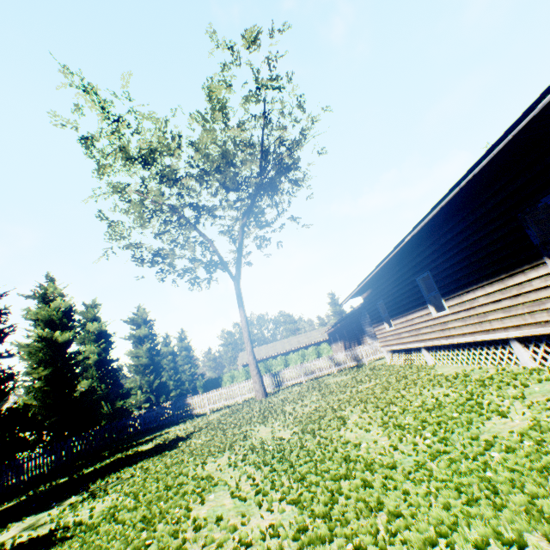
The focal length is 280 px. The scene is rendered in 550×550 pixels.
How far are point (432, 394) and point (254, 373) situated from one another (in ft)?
45.0

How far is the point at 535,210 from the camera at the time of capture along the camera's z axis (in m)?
8.18

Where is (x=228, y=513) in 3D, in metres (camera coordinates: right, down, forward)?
(-0.74, 3.78, 4.36)

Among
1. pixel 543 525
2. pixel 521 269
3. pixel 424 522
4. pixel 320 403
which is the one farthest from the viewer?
pixel 320 403

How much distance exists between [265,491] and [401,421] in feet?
10.7

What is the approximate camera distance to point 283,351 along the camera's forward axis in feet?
161

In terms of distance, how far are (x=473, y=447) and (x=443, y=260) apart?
20.7 ft

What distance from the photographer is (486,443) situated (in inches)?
157

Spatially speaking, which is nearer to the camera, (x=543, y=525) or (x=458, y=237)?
(x=543, y=525)

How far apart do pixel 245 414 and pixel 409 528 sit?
11.5 metres

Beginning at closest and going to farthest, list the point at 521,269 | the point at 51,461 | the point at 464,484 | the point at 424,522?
the point at 424,522 < the point at 464,484 < the point at 521,269 < the point at 51,461

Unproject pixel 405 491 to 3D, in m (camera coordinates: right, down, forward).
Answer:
(1.63, 2.71, 3.43)

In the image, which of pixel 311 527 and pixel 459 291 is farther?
pixel 459 291

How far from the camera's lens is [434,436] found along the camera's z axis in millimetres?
4844

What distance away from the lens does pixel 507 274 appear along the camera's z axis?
6.79 meters

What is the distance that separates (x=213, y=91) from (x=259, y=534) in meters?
20.3

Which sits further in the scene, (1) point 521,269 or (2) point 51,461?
(2) point 51,461

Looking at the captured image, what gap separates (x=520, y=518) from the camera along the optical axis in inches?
99.3

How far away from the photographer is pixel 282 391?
1920 centimetres

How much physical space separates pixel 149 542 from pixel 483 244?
9324 millimetres

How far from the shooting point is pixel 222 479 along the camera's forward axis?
584 centimetres

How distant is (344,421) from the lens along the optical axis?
7398 mm

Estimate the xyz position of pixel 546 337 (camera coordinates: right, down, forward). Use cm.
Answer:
(626, 144, 635)
